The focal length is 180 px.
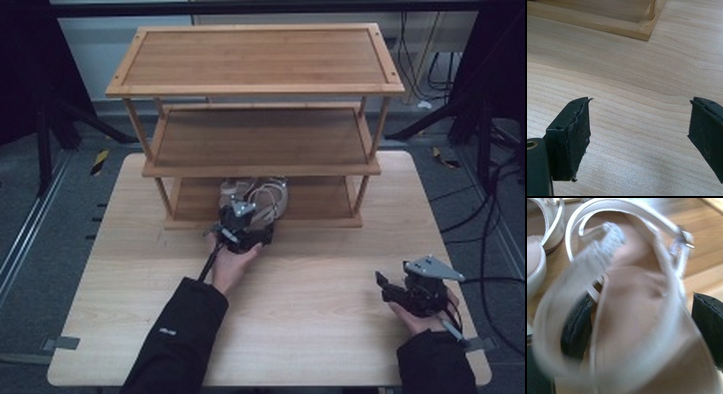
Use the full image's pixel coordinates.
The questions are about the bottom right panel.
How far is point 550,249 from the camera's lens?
0.185 metres

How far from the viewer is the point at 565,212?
23.1cm

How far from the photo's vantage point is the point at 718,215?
0.259 m

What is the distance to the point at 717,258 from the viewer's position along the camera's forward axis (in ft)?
0.662

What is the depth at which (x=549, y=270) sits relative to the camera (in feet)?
0.562

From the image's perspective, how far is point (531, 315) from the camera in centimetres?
13.9

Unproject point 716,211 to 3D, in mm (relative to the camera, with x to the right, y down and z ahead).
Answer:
(137, -127, 266)

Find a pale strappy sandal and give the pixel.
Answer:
(629, 279)

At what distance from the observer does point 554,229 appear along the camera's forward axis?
136 millimetres

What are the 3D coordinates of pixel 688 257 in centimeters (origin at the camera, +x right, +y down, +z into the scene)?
(7.2, -4.4, 19.9)

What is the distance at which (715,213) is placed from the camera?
0.263 metres
